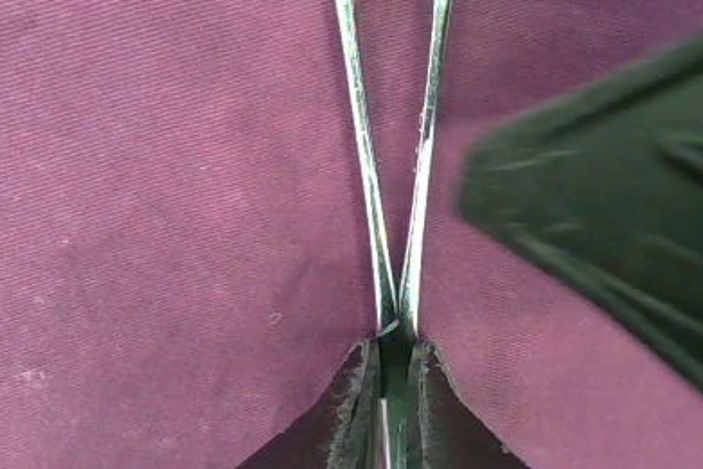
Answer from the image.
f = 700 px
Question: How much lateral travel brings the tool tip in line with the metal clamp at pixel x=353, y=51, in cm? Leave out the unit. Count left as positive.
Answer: 0.7

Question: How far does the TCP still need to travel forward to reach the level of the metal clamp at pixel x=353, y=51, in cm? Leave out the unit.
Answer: 3.0

